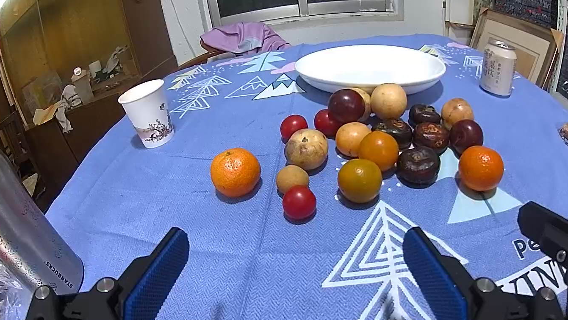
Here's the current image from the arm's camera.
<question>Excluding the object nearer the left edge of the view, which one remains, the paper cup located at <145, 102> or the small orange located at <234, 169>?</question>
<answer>the small orange</answer>
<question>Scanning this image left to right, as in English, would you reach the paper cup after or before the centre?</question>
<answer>before</answer>
